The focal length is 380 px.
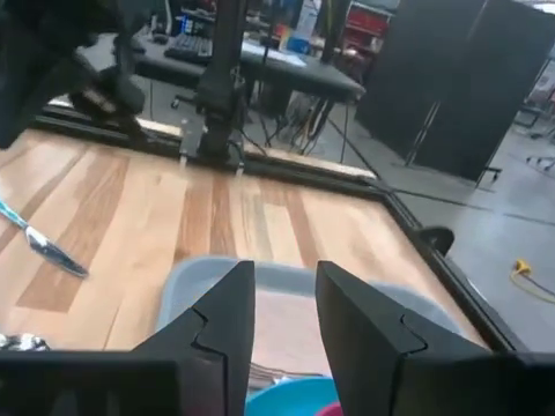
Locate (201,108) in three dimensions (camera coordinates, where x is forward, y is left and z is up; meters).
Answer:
(0.668, 0.137, 0.179)

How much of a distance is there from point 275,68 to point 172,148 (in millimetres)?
643

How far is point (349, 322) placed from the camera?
8.0 centimetres

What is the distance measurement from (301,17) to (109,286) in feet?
4.53

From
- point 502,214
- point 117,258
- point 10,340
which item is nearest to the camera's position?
point 10,340

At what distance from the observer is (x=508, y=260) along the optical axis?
3.04 m

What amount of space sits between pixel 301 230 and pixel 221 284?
20.28 inches

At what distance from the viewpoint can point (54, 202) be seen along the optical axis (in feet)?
1.54

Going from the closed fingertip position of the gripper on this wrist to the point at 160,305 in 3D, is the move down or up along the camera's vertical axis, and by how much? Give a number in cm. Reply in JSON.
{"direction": "down", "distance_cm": 7.5}

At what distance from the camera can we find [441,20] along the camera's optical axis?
12.335ft

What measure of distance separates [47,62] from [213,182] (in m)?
0.42

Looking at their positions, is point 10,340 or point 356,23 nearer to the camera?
point 10,340

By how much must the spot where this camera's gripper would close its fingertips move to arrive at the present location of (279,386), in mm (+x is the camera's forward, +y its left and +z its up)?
(187, 2, -122)

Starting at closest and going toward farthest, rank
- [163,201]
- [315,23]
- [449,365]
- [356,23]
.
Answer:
[449,365]
[163,201]
[315,23]
[356,23]

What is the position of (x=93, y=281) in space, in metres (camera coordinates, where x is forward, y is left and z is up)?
(0.376, 0.192, -0.076)

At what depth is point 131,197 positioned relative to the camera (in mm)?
536

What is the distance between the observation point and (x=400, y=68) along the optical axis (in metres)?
4.13

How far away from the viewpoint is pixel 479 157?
406.2 cm

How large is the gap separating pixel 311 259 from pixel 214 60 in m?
0.36

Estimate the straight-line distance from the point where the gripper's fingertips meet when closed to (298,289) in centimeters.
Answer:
35.9

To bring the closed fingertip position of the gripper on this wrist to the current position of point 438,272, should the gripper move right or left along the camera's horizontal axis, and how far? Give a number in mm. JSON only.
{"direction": "right", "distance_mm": 251}

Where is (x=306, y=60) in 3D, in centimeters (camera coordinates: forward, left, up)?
(141.4, -10.7, 54.9)

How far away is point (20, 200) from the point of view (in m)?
0.45

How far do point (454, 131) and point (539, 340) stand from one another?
235.2cm

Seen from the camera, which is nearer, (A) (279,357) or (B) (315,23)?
(A) (279,357)

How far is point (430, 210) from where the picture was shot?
341.8 centimetres

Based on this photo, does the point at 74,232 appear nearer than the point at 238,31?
Yes
